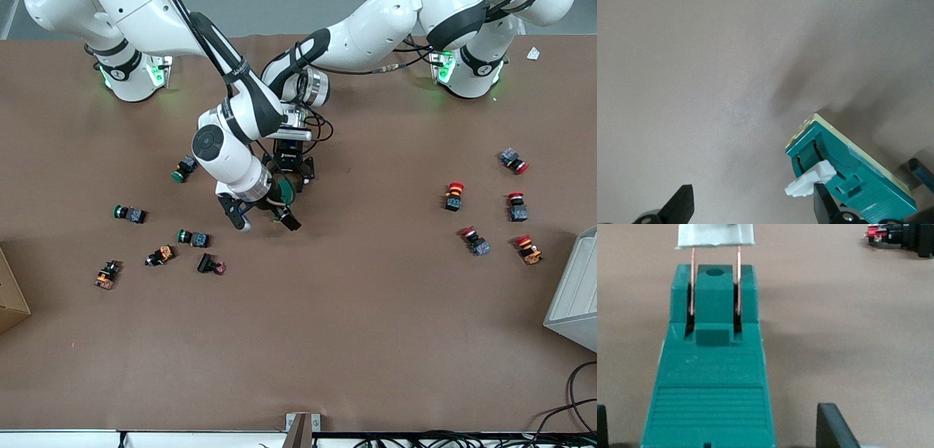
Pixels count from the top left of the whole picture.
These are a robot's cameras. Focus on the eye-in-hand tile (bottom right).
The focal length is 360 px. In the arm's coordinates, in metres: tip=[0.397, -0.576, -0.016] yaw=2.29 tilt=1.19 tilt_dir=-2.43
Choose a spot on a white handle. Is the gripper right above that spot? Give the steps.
White handle: at (716, 235)
Going straight down, the gripper lands at: (710, 422)
Offset right in the picture: about 0.001 m
Offset up in the picture: about 0.059 m
Picture right, in the arm's axes = (cos(yaw), sin(yaw)) = (cos(2.29), sin(2.29)) = (-0.659, 0.752)
Picture up, in the arm's axes = (-sin(yaw), cos(yaw)) = (-0.752, -0.659)
Move = offset right * picture right + offset up * picture up = 0.001 * (-0.659, 0.752) + 0.059 * (-0.752, -0.659) = (-0.045, -0.038) m
New position = tip + move = (0.397, -0.576) + (-0.045, -0.038) = (0.352, -0.614) m
Distance to move = sqrt((-0.045)^2 + (-0.038)^2) = 0.059 m
Lined up (within 0.02 m)? 0.059 >= 0.02, so no
